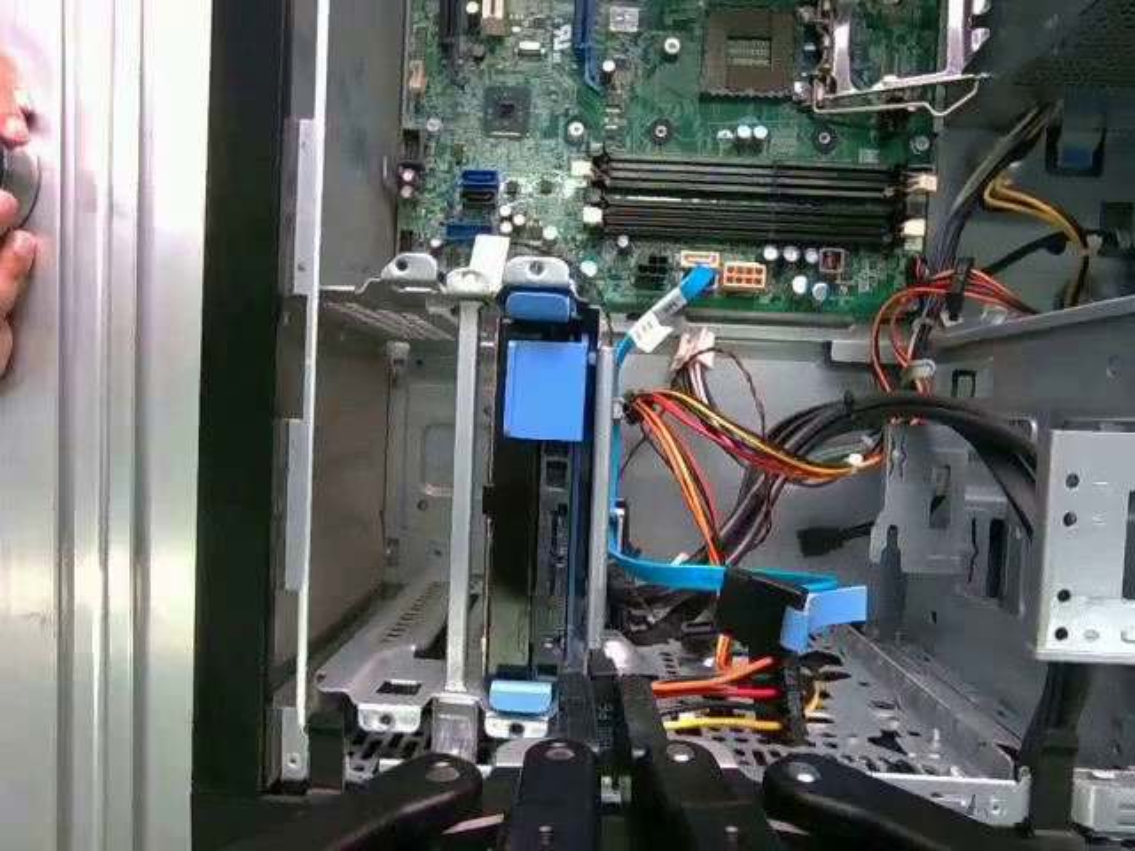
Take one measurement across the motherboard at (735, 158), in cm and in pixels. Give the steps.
Actual size: about 24.2 cm
Edges: (401, 158), (931, 158)
Apparent size = 931 - 401 = 530 px
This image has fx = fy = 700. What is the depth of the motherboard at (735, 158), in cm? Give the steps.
Distance = focal length * actual size / apparent size = 700 * 24.2 / 530 = 32.0 cm
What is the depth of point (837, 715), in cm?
23.8
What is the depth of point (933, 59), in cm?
31.5
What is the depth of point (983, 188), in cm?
30.2
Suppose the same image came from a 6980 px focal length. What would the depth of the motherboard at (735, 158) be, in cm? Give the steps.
Distance = focal length * actual size / apparent size = 6980 * 24.2 / 530 = 318.7 cm
